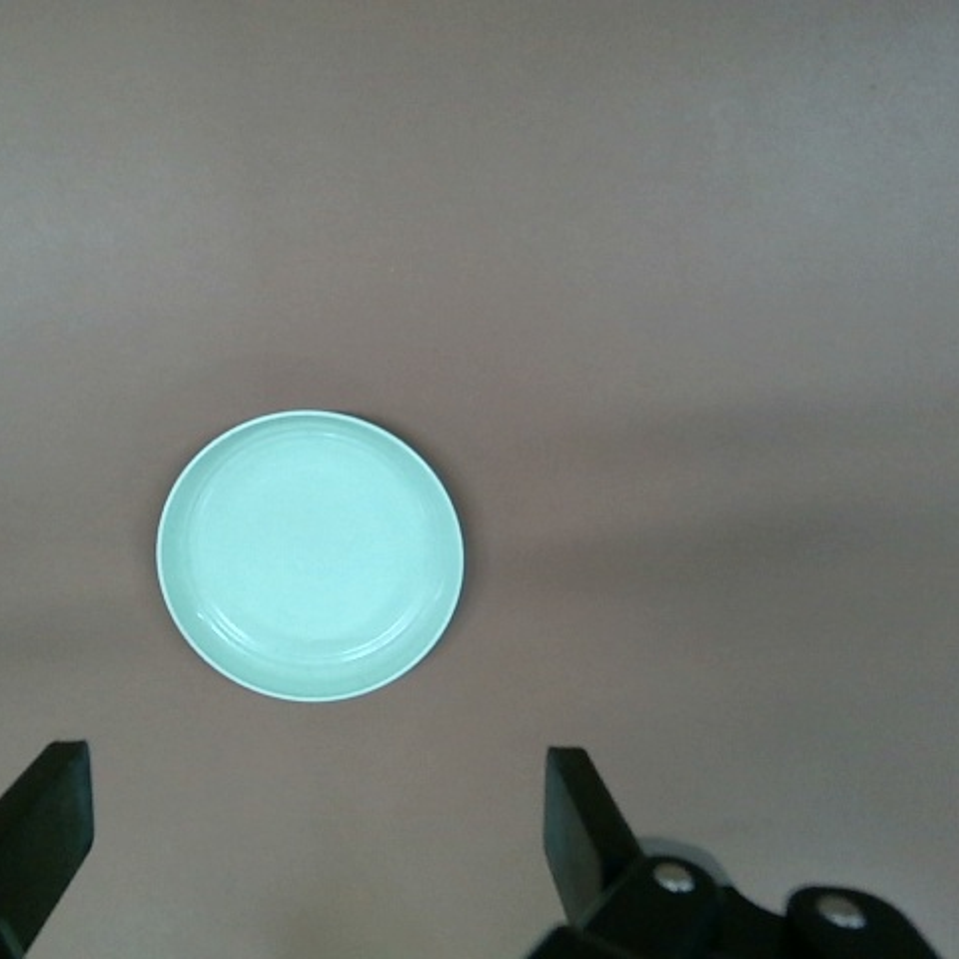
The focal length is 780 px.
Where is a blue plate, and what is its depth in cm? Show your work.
Pixel: (312, 550)
Edges: (156, 556), (462, 556)
Size in the image = 462 − 156 = 306 px
Physical size ≈ 19.9 cm
Depth = focal length × physical size / size in the image = 780 × 19.9 / 306 = 50.7 cm
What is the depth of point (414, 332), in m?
0.488
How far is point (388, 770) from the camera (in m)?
0.565
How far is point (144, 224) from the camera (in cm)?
47.6
